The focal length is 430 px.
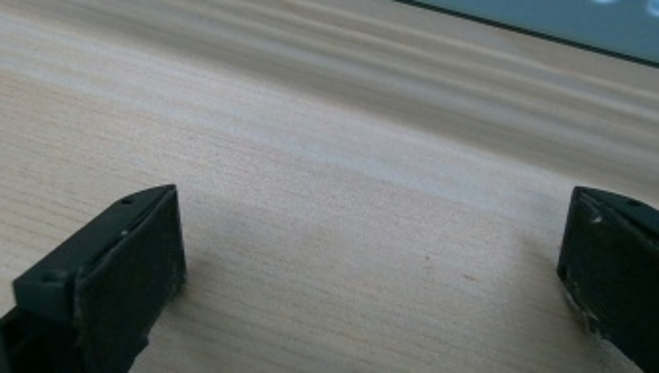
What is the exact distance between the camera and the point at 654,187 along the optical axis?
0.11m

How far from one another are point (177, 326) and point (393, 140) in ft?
0.23

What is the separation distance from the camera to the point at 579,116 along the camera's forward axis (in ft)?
0.39

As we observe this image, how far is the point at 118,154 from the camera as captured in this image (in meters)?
0.12

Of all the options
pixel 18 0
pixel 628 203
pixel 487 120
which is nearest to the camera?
pixel 628 203

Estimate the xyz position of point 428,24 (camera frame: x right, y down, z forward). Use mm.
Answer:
(32, -52, 134)

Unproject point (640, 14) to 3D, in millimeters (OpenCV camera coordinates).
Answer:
(83, -46, 112)

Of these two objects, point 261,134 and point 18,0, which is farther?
point 18,0

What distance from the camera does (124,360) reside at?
0.07 metres

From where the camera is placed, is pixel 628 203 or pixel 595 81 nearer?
pixel 628 203

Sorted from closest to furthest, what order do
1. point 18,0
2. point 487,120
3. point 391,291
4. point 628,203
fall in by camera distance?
point 628,203
point 391,291
point 487,120
point 18,0

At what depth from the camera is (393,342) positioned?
93mm

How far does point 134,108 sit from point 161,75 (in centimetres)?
1.3

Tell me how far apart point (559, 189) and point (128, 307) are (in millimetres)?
101

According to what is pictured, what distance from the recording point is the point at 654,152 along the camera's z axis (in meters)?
0.11

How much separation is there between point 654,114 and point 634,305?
0.245 feet

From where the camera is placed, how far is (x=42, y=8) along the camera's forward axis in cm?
14.1

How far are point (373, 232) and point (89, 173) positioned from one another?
7.6 centimetres

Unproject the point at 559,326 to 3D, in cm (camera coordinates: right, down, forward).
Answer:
(5.1, 3.1, 9.3)

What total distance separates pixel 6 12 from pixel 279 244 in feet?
0.41

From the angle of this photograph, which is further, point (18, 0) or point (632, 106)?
point (18, 0)

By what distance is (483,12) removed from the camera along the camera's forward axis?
5.07 inches

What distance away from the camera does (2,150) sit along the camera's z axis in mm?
116
